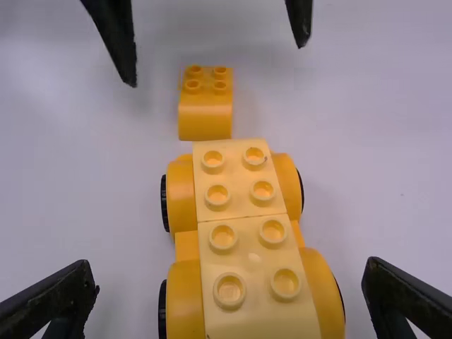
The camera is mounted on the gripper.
Prompt: gripper to the small brick at (x=205, y=106): go left or go right?
Response: Left

Prompt: In the picture from the camera on the wrist, what's the up/down difference between the small brick at (x=205, y=106) and the gripper's direction line?
Response: Up by 3.8 cm

Prompt: The gripper tips — how far from the car at (x=244, y=241)?
Response: Approx. 1.4 cm

Prompt: fingertips to the small brick at (x=205, y=106), forward component along the approach axis only?
Response: Approx. 8.9 cm

